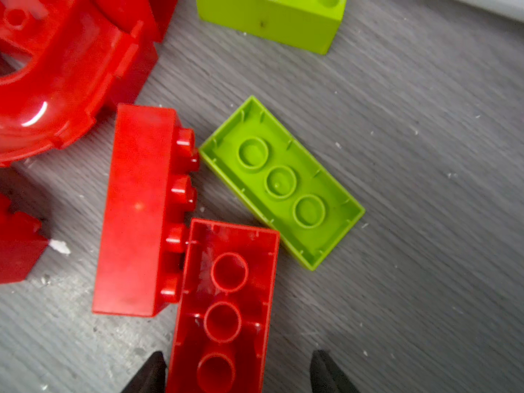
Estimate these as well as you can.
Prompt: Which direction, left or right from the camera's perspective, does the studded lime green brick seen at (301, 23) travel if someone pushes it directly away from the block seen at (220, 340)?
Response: right

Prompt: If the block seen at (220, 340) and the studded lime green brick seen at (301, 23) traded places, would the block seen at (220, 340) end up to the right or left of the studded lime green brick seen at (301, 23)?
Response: right

